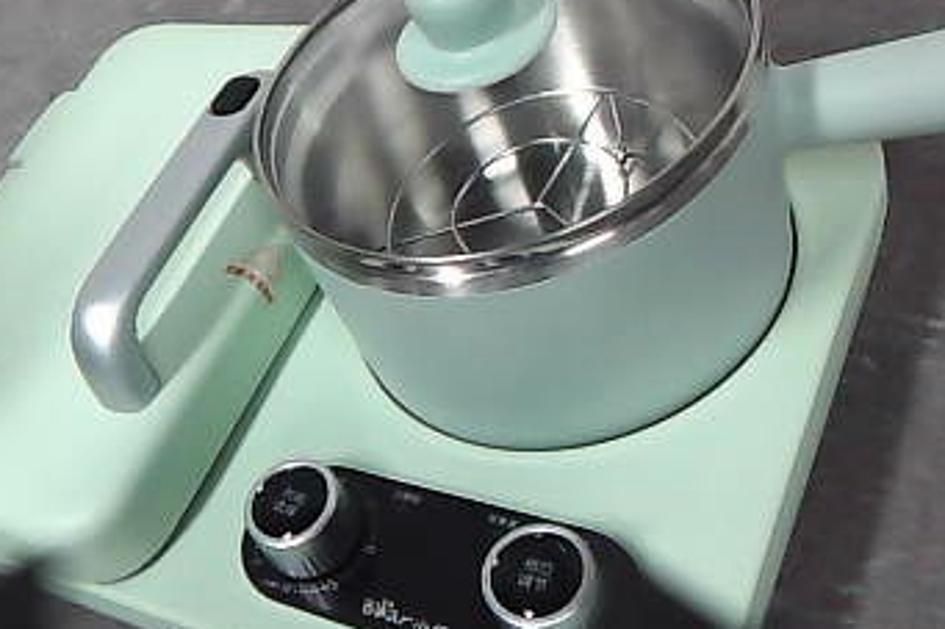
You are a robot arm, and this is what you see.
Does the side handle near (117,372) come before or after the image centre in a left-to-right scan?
before

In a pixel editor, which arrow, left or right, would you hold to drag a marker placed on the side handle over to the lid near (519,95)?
right

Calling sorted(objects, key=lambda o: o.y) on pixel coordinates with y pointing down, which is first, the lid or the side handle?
the lid

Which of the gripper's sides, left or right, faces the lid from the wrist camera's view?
right

